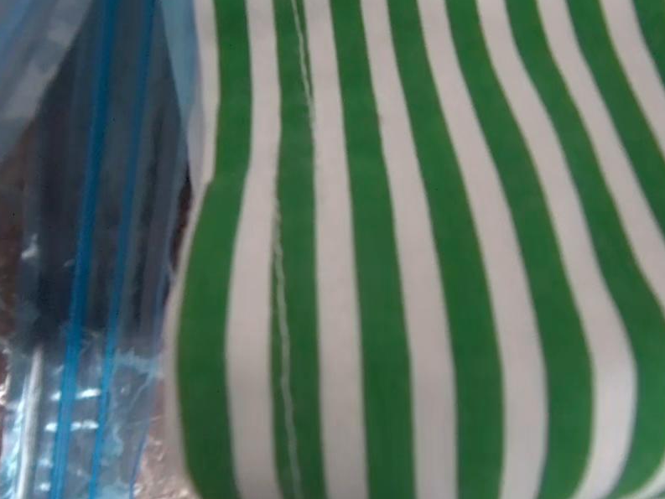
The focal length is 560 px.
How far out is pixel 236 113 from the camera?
10.6 cm

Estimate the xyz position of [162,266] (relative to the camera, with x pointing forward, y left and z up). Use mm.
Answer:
(127, 37, -3)

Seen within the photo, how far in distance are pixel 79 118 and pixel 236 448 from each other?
7.0cm

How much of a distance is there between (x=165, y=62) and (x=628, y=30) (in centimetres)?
9.2

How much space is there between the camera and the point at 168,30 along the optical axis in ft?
0.38

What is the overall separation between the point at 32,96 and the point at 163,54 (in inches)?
1.04

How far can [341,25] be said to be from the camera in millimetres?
110

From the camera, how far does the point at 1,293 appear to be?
117 mm

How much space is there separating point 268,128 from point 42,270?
55 millimetres

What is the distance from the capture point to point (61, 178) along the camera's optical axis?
4.58 inches

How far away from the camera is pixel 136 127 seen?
11.9cm

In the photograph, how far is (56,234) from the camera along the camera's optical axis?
4.66 inches

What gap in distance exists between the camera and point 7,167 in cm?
11.3

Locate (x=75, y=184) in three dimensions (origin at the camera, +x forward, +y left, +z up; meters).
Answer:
(0.117, 0.052, 0.013)

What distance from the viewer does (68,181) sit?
11.7cm

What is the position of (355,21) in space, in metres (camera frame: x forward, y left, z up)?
(0.110, -0.005, 0.043)
